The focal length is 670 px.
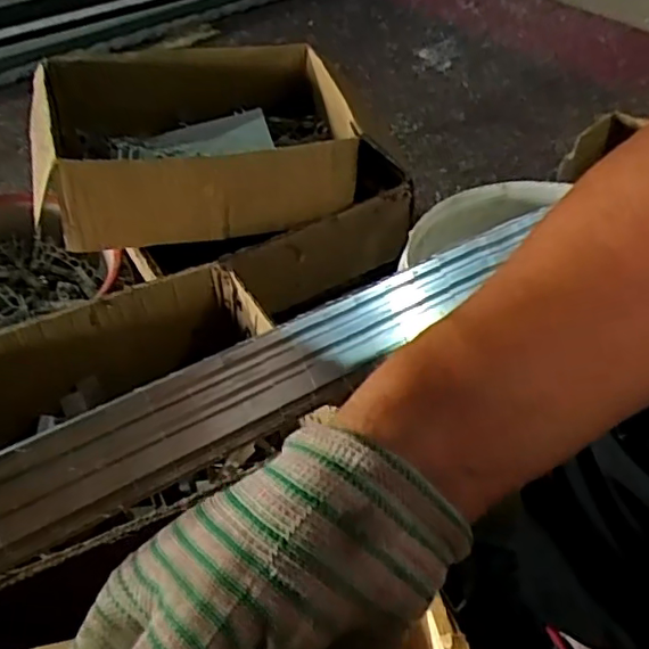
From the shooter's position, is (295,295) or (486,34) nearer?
(295,295)

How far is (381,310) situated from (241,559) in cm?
34.1

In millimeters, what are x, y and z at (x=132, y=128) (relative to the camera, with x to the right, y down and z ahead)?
(-290, -297, 1016)

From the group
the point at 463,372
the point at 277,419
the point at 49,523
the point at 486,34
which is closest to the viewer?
the point at 463,372

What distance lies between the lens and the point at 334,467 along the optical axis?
20.0 cm

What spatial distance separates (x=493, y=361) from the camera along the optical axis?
23.0 centimetres

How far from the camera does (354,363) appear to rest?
493 mm

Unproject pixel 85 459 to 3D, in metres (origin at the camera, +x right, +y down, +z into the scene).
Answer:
(-0.149, 0.084, 0.419)

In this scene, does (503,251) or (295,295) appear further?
(295,295)

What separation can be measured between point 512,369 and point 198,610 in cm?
12.7

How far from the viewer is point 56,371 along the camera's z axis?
75.9 centimetres

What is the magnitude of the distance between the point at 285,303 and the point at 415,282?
0.44 meters

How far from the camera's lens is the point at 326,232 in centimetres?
89.6

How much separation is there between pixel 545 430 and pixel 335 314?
0.895 feet

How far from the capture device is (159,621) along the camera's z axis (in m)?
0.18

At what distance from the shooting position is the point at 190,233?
0.86 meters

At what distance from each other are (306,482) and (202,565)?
0.120 feet

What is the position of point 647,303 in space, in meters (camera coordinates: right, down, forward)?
(0.116, -0.008, 0.241)

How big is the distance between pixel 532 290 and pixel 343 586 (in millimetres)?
124

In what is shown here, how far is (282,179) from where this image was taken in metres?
0.84

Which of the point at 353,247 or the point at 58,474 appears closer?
the point at 58,474

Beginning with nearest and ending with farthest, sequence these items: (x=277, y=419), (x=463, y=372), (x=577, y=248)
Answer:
(x=463, y=372), (x=577, y=248), (x=277, y=419)

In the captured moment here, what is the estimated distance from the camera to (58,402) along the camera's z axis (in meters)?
0.78
